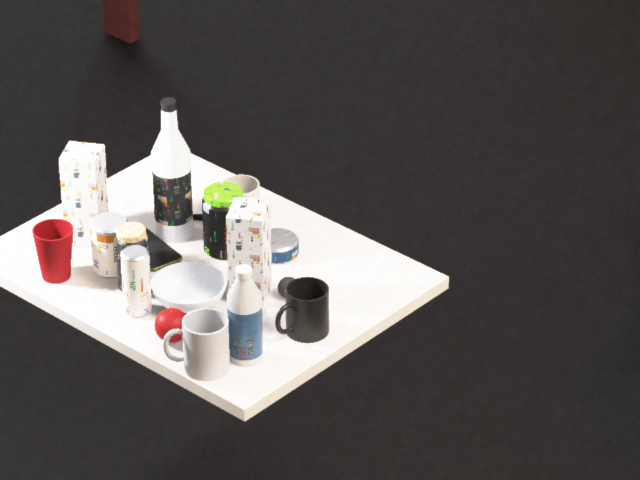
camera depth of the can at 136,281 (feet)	15.3
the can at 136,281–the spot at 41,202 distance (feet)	5.8
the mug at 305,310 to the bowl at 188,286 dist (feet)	1.0
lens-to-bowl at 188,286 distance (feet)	15.7
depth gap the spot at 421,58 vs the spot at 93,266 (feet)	7.2
